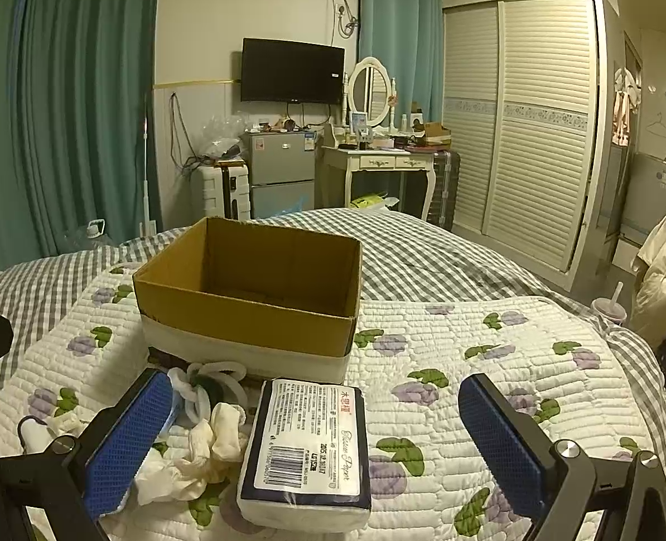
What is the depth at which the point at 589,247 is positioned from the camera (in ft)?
6.137

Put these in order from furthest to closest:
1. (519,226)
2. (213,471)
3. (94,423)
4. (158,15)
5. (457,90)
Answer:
(457,90), (519,226), (158,15), (213,471), (94,423)

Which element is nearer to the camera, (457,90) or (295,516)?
(295,516)

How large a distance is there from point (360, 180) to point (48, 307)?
2.183 m

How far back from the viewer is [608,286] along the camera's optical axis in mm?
2039

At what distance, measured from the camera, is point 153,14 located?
1.457 metres

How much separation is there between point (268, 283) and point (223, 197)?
1.463m

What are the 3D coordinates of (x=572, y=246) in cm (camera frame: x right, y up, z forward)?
(157.8, 16.1, 185.9)

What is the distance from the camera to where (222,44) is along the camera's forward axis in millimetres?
1752

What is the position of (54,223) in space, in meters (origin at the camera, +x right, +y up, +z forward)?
(-1.764, 0.303, 1.643)

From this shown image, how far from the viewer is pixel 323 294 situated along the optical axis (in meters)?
0.472

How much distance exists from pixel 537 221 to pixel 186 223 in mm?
2387

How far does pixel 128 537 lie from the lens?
17.3cm

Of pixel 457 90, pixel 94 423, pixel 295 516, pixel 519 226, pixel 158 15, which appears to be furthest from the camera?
pixel 457 90

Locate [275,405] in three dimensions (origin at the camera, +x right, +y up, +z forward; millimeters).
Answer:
(-42, -100, 239)

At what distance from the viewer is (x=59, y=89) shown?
1.362 metres

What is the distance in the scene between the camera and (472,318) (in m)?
0.474

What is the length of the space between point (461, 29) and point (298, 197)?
2.021 metres

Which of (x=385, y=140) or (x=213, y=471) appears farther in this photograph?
(x=385, y=140)

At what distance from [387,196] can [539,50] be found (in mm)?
1639

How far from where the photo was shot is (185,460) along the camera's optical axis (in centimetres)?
20.3

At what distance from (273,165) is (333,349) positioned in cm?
173.8

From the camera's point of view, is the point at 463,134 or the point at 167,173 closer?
the point at 167,173
